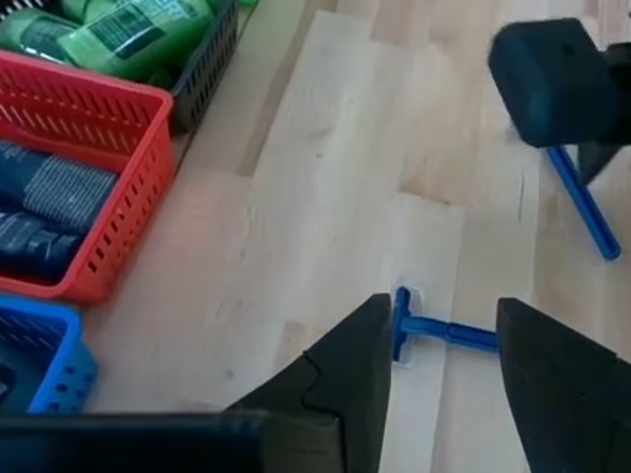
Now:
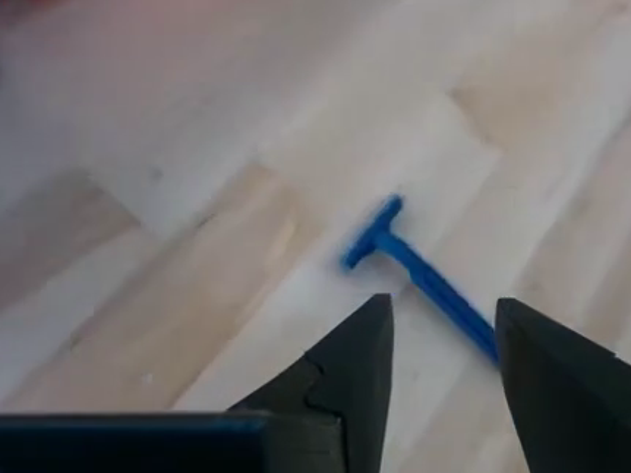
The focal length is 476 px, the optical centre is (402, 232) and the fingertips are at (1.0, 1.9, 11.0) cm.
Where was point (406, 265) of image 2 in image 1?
[437, 334]
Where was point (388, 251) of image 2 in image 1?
[417, 330]
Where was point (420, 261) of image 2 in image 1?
[444, 323]
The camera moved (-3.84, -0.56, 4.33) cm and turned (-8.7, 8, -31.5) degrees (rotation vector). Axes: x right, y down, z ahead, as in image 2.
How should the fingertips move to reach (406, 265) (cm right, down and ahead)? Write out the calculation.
Same point in image 1: (437, 334)
Lens distortion: small
Without the rotation = (437, 334) rotated by (8.7, -8, 31.5) degrees = (335, 249)
Disparity in x = 335 - 406 = -71 px
Pixels from centre = 335 - 402 = -67 px
Depth = (focal length · move right - pixels from centre · move ahead) / disparity = (476 · (-3.84) - (-67) · 4.33) / (-71) = (-1827.84 - (-290.11)) / (-71) = -1537.73 / (-71) = 21.7 cm
Right of the camera = (x - centre x) · depth / focal length = (406 - 402) · 21.7 / 476 = 0.2 cm
Down from the camera = (y - centre y) · depth / focal length = (265 - 232) · 21.7 / 476 = 1.5 cm
From the fingertips = (right, down, depth) - fingertips = (0.2, 1.5, 21.7) - (1.0, 1.9, 11.0) = (-0.8, -0.4, 10.7) cm
Between the fingers? no
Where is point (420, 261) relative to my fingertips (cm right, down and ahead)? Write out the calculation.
Same point in image 1: (444, 323)
Lens distortion: small
Without the rotation = (444, 323) rotated by (8.7, -8, 31.5) degrees = (347, 244)
Disparity in x = 347 - 420 = -73 px
Pixels from centre = 347 - 402 = -55 px
Depth = (focal length · move right - pixels from centre · move ahead) / disparity = (476 · (-3.84) - (-55) · 4.33) / (-73) = (-1827.84 - (-238.15)) / (-73) = -1589.69 / (-73) = 21.8 cm
Right of the camera = (x - centre x) · depth / focal length = (420 - 402) · 21.8 / 476 = 0.8 cm
Down from the camera = (y - centre y) · depth / focal length = (261 - 232) · 21.8 / 476 = 1.3 cm
From the fingertips = (right, down, depth) - fingertips = (0.8, 1.3, 21.8) - (1.0, 1.9, 11.0) = (-0.2, -0.6, 10.8) cm
Between the fingers? no
